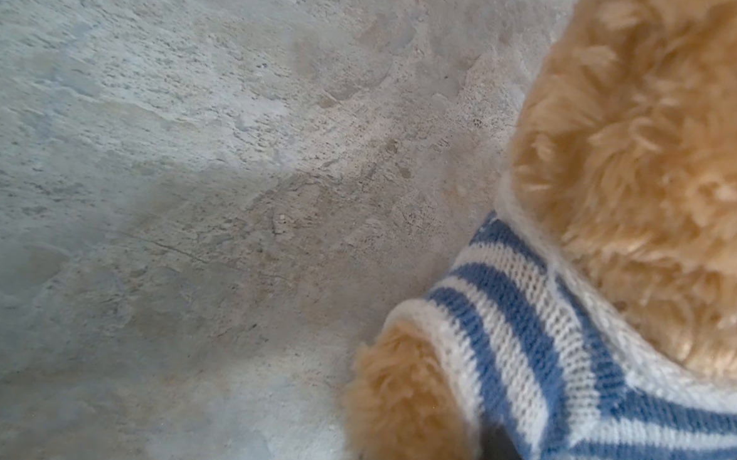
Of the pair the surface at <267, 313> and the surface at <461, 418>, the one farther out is the surface at <267, 313>.
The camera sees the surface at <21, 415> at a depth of 12.9 cm.
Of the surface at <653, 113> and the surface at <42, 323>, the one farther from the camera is the surface at <42, 323>.
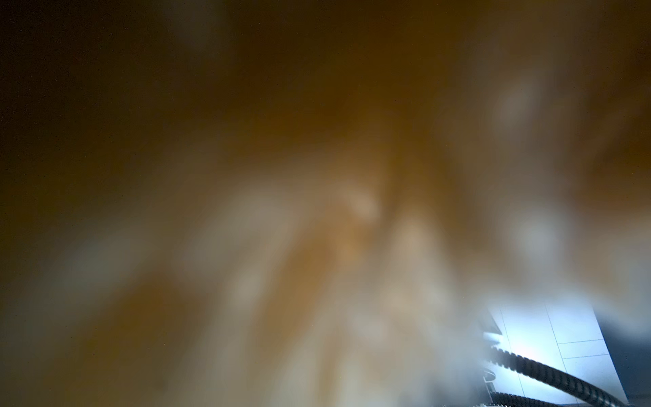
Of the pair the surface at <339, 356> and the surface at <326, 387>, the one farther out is the surface at <339, 356>.
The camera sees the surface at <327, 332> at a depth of 14.4 cm.
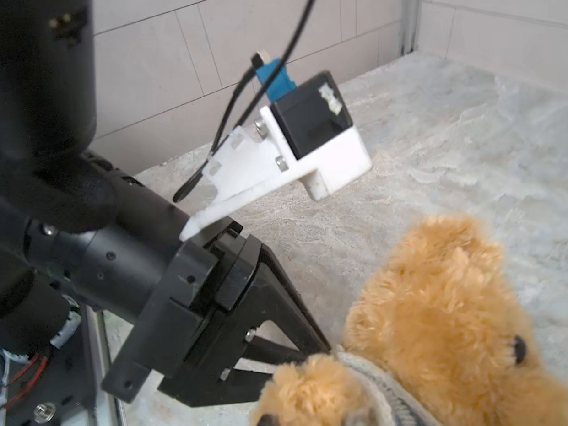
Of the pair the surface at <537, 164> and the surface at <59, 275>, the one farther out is the surface at <537, 164>.
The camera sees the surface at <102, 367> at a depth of 29.5 cm.
